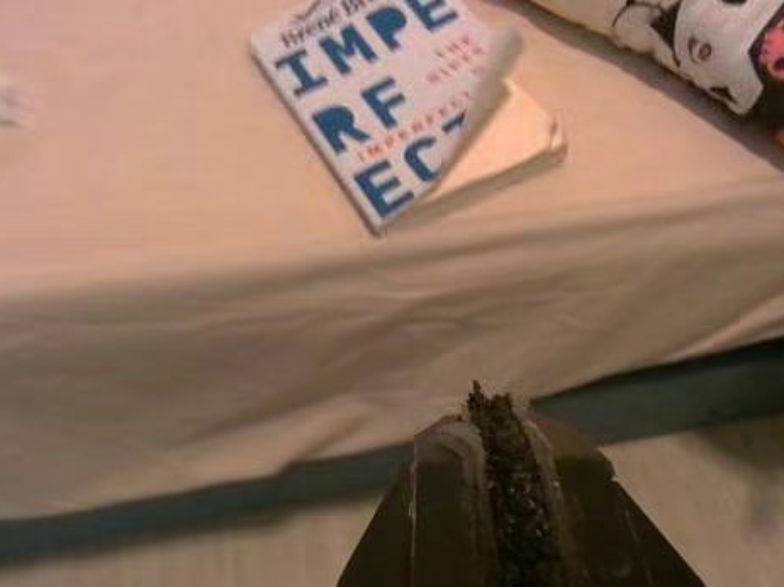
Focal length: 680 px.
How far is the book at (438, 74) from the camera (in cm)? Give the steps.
Actual size ~ 12.6 cm
Edges: (321, 154), (504, 31)
Apparent size = sqrt((504 - 321)**2 + (154 - 31)**2) = 220 px
Depth = focal length * actual size / apparent size = 680 * 12.6 / 220 = 38.9 cm
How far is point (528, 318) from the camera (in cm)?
46.7
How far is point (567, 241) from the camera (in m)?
0.427
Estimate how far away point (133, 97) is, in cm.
42.5
